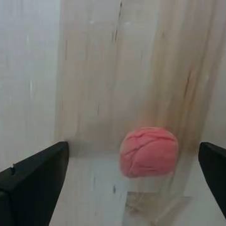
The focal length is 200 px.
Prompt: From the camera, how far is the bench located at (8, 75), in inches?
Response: approximately 4.4 in

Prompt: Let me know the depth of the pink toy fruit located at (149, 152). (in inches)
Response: approximately 4.6 in

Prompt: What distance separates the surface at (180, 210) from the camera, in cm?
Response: approximately 14.8 cm

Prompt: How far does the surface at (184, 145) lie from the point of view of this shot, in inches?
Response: approximately 5.2 in

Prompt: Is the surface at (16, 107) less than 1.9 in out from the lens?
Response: no

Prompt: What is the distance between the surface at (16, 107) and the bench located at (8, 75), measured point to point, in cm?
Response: approximately 1.8 cm

